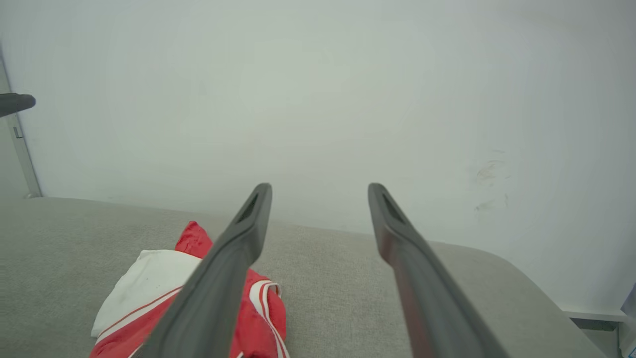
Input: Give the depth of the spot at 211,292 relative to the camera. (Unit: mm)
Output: Approximately 64 mm
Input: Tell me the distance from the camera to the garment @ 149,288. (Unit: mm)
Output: Approximately 282 mm
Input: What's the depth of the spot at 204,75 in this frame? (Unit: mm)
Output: Approximately 612 mm
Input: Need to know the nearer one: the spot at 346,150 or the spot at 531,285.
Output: The spot at 531,285
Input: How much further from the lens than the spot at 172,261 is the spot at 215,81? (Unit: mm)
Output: Approximately 285 mm
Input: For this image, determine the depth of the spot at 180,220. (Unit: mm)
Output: Approximately 478 mm
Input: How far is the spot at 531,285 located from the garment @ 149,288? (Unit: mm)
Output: Approximately 564 mm
